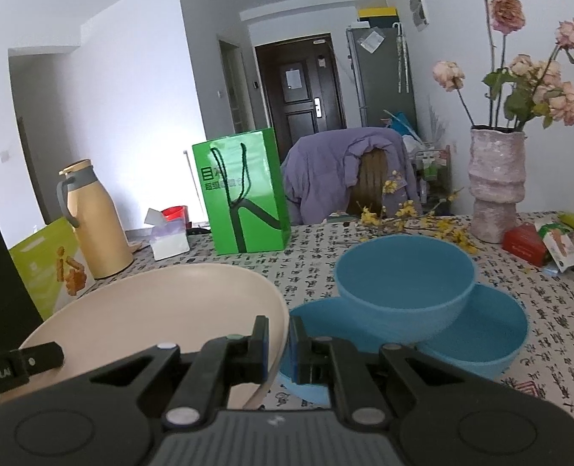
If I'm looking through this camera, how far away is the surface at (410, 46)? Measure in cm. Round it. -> 251
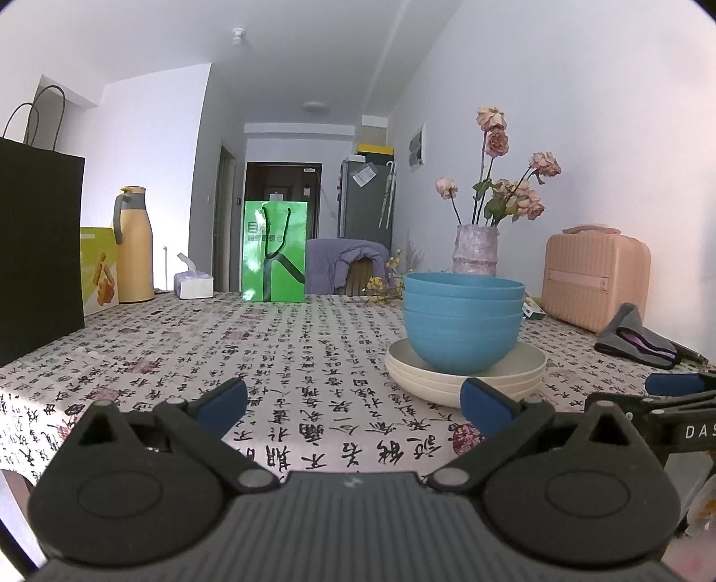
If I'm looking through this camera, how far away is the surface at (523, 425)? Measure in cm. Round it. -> 8
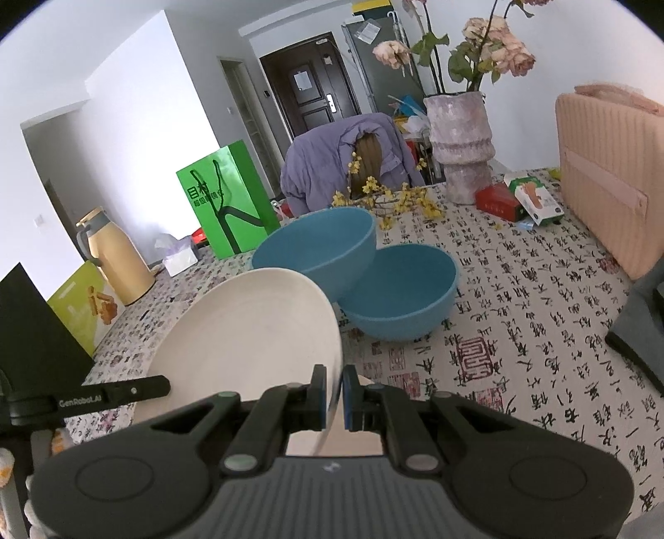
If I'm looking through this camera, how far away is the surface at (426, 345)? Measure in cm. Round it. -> 37
